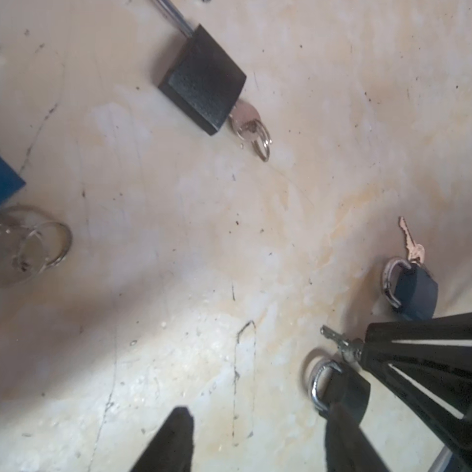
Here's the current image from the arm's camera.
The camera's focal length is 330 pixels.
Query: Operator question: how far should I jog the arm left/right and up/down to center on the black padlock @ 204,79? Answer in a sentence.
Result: Move 2.0cm to the left and 8.2cm up.
